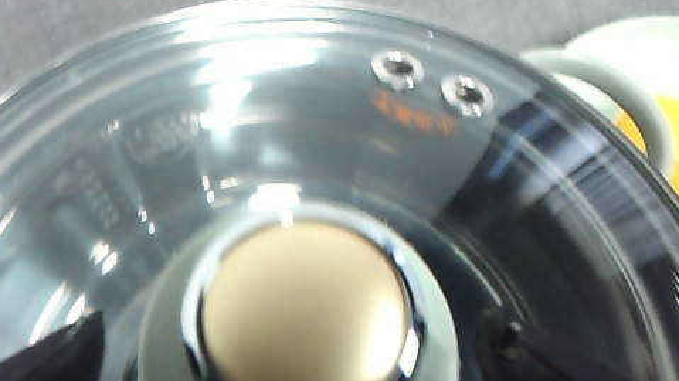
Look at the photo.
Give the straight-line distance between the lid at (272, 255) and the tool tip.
Distance is 17 mm.

